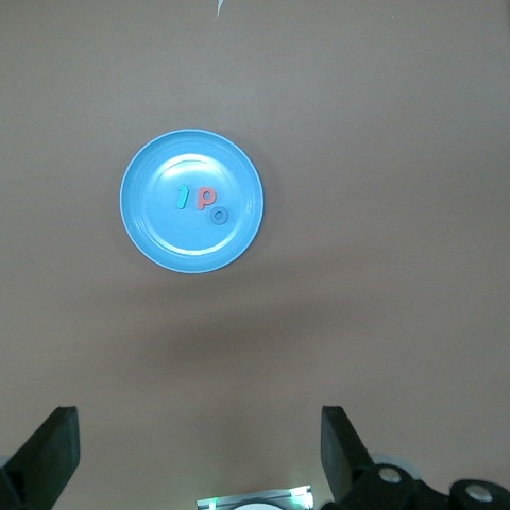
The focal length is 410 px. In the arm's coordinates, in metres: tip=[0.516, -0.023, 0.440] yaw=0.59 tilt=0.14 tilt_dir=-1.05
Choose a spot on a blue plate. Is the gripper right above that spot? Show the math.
Blue plate: at (192, 199)
Spot straight below the gripper: (222, 232)
Gap right in the image ≈ -0.042 m
Gap up in the image ≈ 0.049 m
Image right, in the arm's axes = (cos(yaw), sin(yaw)) = (cos(0.59), sin(0.59)) = (0.831, 0.556)
Image up, in the arm's axes = (-sin(yaw), cos(yaw)) = (-0.556, 0.831)
Move = gap right * image right + gap up * image up = -0.042 * (0.831, 0.556) + 0.049 * (-0.556, 0.831) = (-0.062, 0.017) m
Target = tip + move = (0.516, -0.023) + (-0.062, 0.017) = (0.454, -0.006) m
Distance to move = sqrt((-0.062)^2 + 0.017^2) = 0.064 m
Lined up (within 0.02 m)? 0.064 >= 0.02, so no
